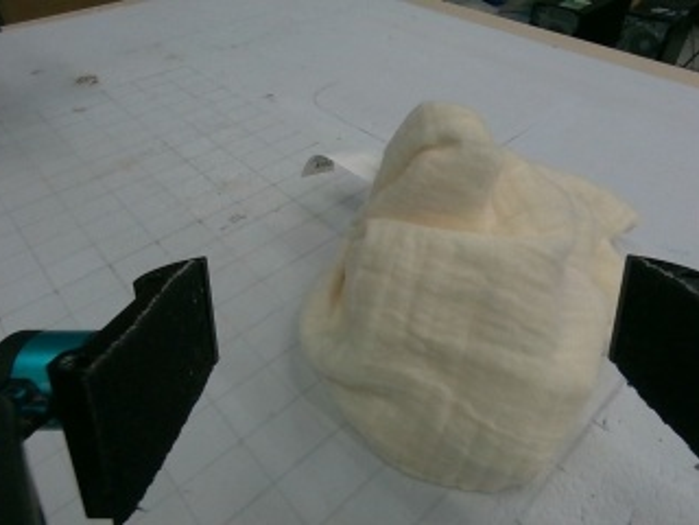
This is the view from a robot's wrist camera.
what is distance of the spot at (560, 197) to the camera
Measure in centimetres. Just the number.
16.0
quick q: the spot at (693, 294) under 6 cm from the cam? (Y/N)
N.
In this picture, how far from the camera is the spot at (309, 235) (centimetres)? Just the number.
23.6
